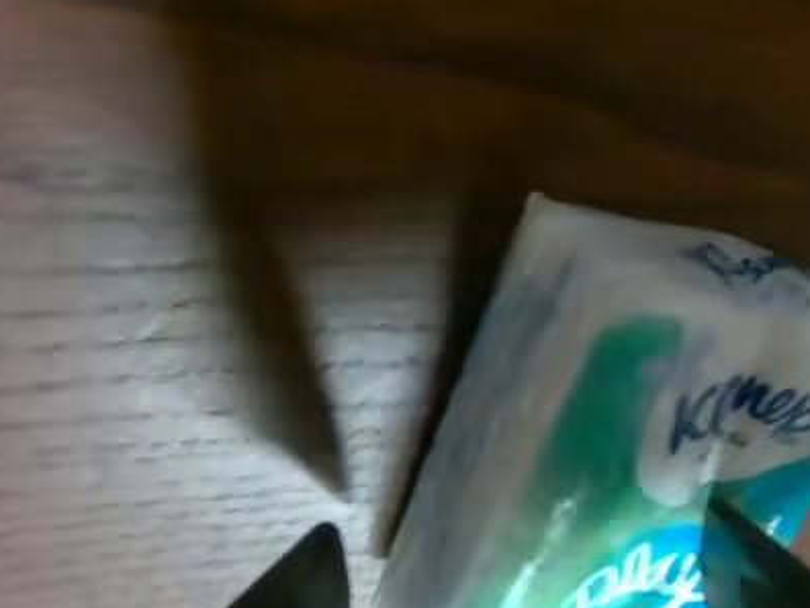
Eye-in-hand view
Q: To grab the Kleenex tissue pack at (682, 365), do I steer left or right?
A: right
Q: If I'm looking through this camera, how far away is the Kleenex tissue pack at (682, 365), in cm?
A: 7.2
Q: In this camera frame, is the Kleenex tissue pack at (682, 365) above or below where the gripper is pointing, i.e. should it move up or down?
A: up
